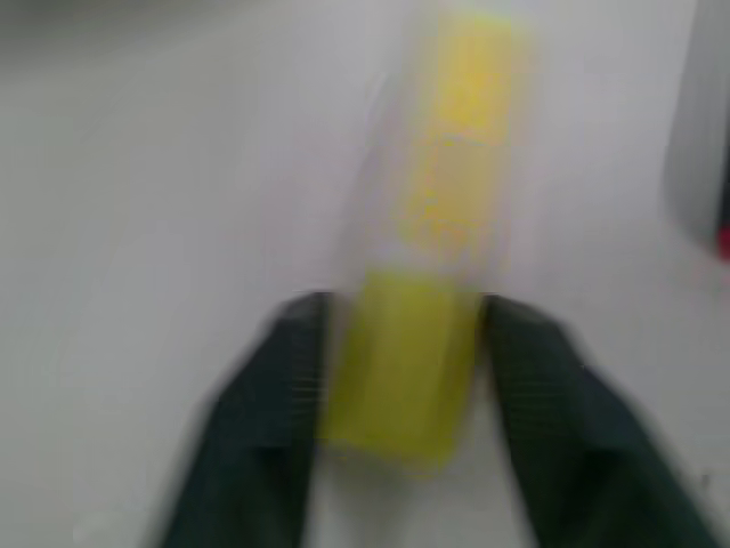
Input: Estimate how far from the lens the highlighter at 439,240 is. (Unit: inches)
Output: Approximately 3.6 inches.
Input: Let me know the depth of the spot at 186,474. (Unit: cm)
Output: About 6.0 centimeters.
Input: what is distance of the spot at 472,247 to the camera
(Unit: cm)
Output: About 9.6 centimeters from the camera.
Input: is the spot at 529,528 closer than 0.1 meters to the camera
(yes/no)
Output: yes
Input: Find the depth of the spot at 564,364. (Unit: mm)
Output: I'd say 69 millimeters.
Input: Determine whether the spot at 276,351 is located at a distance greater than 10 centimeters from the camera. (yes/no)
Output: no
